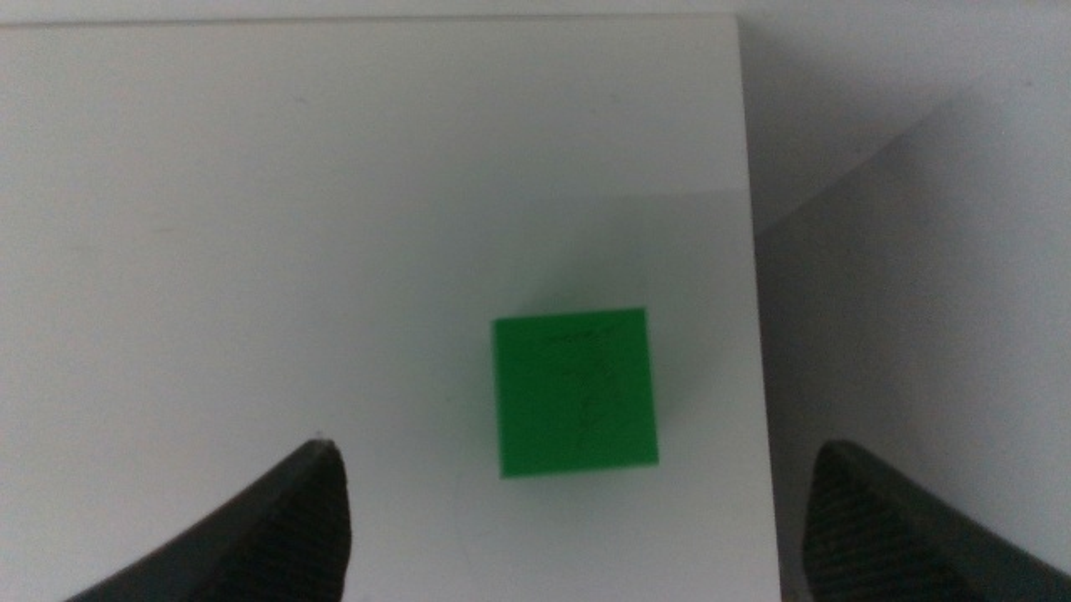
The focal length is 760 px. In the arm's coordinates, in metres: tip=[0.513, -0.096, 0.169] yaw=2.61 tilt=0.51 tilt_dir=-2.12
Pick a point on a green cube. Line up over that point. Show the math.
Green cube: at (573, 393)
Going straight down, the gripper lands at: (553, 461)
Gap right in the image: about 0.006 m
Gap up in the image: about 0.020 m
Image right, in the arm's axes = (cos(yaw), sin(yaw)) = (cos(2.61), sin(2.61)) = (-0.862, 0.507)
Image up, in the arm's axes = (-sin(yaw), cos(yaw)) = (-0.507, -0.862)
Move = gap right * image right + gap up * image up = 0.006 * (-0.862, 0.507) + 0.020 * (-0.507, -0.862) = (-0.015, -0.014) m
Target = tip + move = (0.513, -0.096) + (-0.015, -0.014) = (0.498, -0.110) m
Distance to move = sqrt((-0.015)^2 + (-0.014)^2) = 0.021 m
Lined up to begin with (within 0.02 m)? 0.021 >= 0.02, so no
